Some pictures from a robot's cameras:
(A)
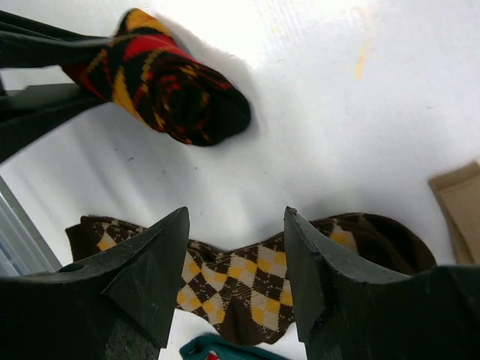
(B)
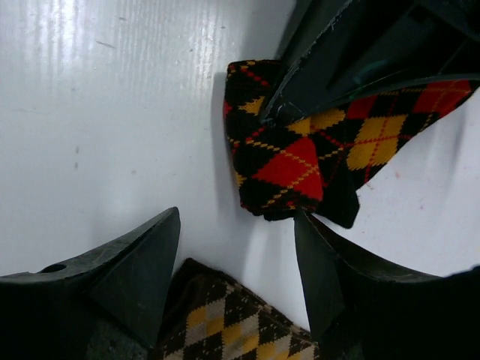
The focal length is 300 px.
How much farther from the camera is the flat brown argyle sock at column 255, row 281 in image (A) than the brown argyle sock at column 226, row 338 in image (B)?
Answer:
2.4 inches
